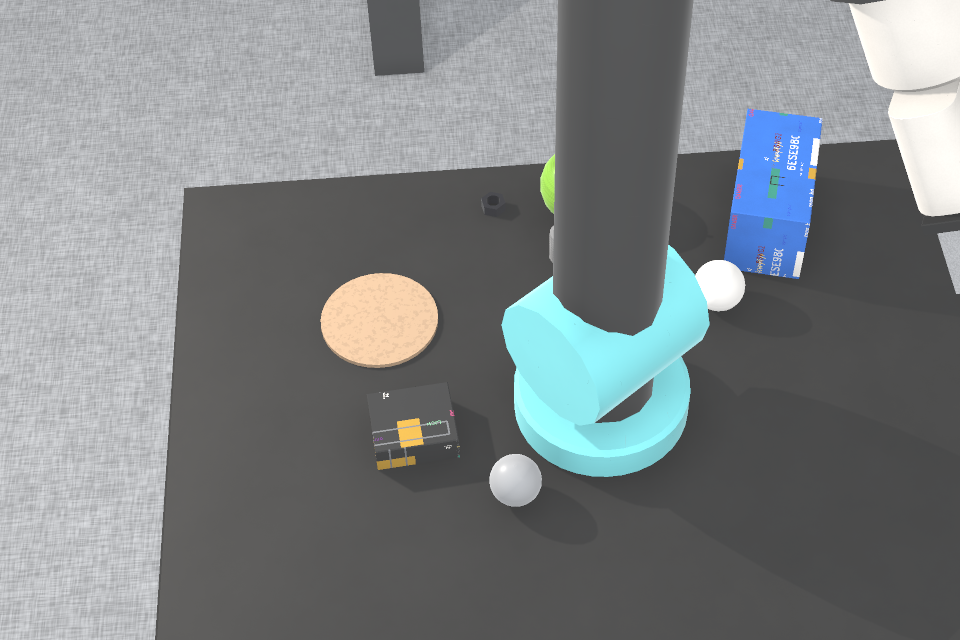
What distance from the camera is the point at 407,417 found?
1243 mm

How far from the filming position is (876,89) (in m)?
2.68

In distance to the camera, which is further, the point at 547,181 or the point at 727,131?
the point at 727,131

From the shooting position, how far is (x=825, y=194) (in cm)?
141.2

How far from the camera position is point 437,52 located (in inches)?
108.77

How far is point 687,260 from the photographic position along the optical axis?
4.490 feet

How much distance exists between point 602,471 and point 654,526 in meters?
0.06

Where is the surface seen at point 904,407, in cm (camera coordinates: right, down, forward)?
(33.8, 7.0, 126.7)

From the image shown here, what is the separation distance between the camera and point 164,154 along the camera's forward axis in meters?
2.63

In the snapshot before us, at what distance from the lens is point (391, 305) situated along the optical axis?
52.80 inches

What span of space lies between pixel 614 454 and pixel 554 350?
4.34 inches

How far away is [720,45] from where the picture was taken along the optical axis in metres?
2.75

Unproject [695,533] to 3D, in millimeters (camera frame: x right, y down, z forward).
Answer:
(162, 161, 1200)

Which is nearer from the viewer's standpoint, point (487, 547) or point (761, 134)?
point (487, 547)

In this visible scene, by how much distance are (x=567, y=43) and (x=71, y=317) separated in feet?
5.32

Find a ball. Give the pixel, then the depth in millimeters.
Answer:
(515, 480), 1190 millimeters

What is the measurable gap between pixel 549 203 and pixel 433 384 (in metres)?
0.21

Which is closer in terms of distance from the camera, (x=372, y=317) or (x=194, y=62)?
(x=372, y=317)
